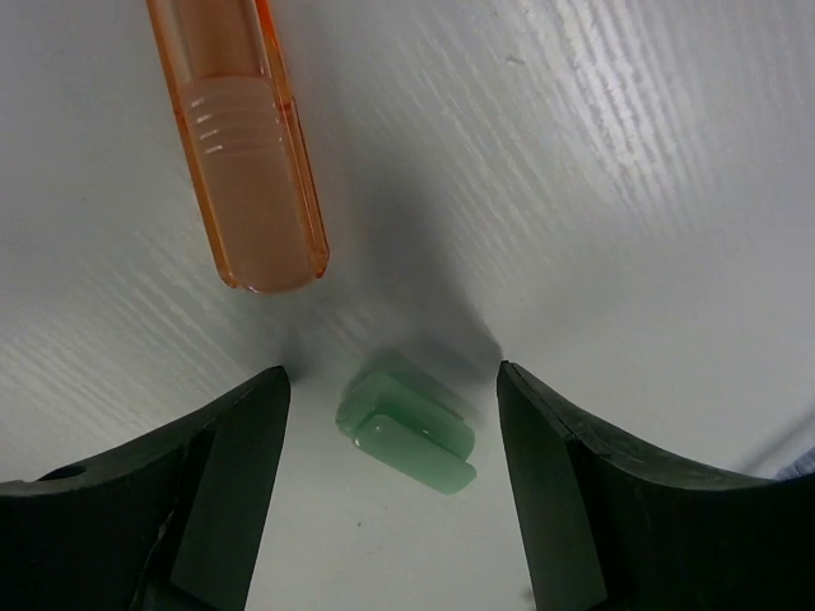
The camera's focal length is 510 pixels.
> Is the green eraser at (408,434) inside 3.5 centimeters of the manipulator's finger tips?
Yes
